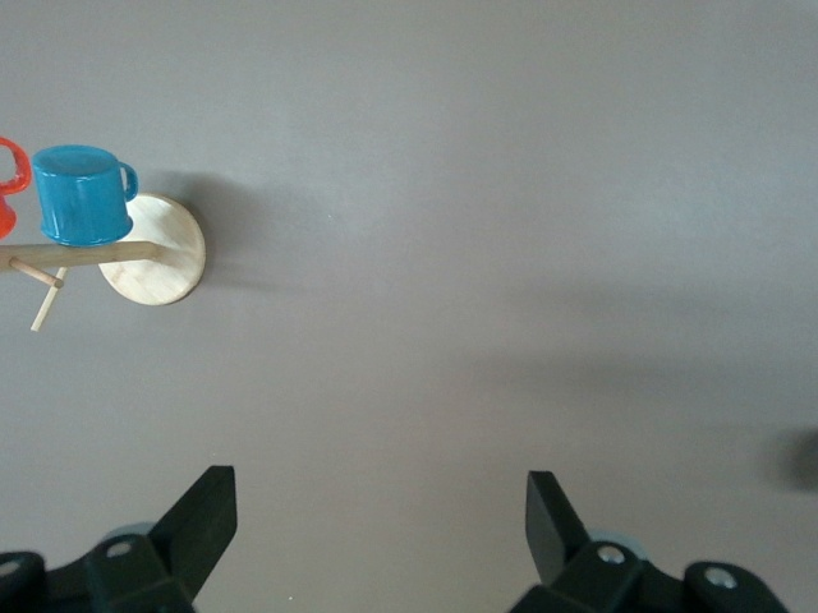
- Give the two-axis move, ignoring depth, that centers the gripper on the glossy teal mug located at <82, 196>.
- left: 28.0 cm, up: 14.0 cm
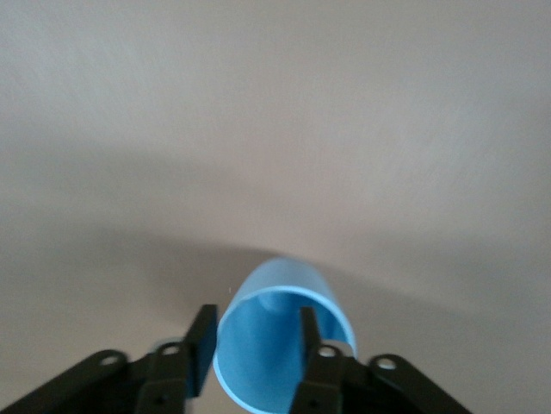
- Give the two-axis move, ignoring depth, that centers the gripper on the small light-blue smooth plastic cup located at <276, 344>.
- right: 0.9 cm, down: 4.3 cm
